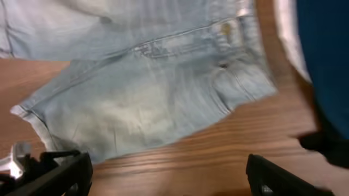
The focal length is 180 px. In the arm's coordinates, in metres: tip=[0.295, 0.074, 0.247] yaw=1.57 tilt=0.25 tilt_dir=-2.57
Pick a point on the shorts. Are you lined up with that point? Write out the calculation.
Shorts: pixel (136, 93)
Spot straight below the gripper: (191, 90)
Offset right in the image ≈ -0.114 m
Offset up in the image ≈ -0.016 m
Image right, in the arm's axes = (cos(yaw), sin(yaw)) = (cos(1.57), sin(1.57)) = (0.001, 1.000)
Image up, in the arm's axes = (-sin(yaw), cos(yaw)) = (-1.000, 0.001)
Move = offset right * image right + offset up * image up = -0.114 * (0.001, 1.000) + (-0.016) * (-1.000, 0.001) = (0.016, -0.114) m
New position = tip + move = (0.295, 0.074) + (0.016, -0.114) = (0.311, -0.040) m
Distance to move = sqrt(0.016^2 + (-0.114)^2) = 0.115 m
Lined up (within 0.02 m)? 0.115 >= 0.02, so no
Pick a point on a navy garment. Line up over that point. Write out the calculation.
Navy garment: pixel (324, 54)
Spot straight below the gripper: (191, 90)
Offset right in the image ≈ 0.208 m
Offset up in the image ≈ 0.062 m
Image right, in the arm's axes = (cos(yaw), sin(yaw)) = (cos(1.57), sin(1.57)) = (0.001, 1.000)
Image up, in the arm's axes = (-sin(yaw), cos(yaw)) = (-1.000, 0.001)
Move = offset right * image right + offset up * image up = 0.208 * (0.001, 1.000) + 0.062 * (-1.000, 0.001) = (-0.062, 0.208) m
New position = tip + move = (0.295, 0.074) + (-0.062, 0.208) = (0.233, 0.282) m
Distance to move = sqrt((-0.062)^2 + 0.208^2) = 0.217 m
Lined up to begin with (within 0.02 m)? 0.217 >= 0.02, so no
